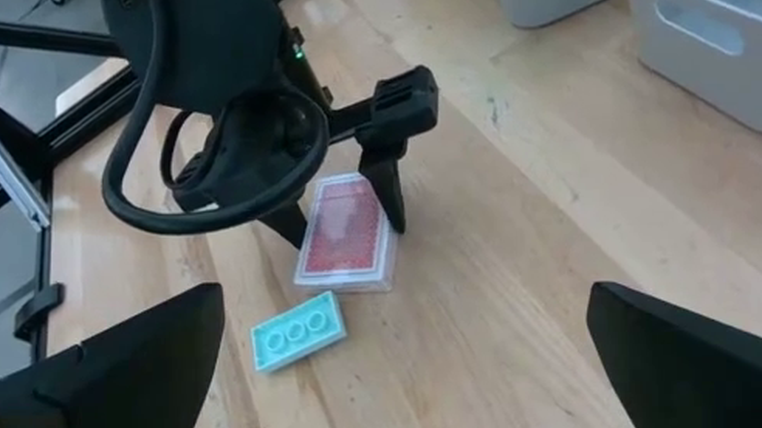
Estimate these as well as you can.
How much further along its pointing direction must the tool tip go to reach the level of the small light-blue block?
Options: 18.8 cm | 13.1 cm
18.8 cm
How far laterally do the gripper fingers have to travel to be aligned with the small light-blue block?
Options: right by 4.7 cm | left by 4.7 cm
left by 4.7 cm
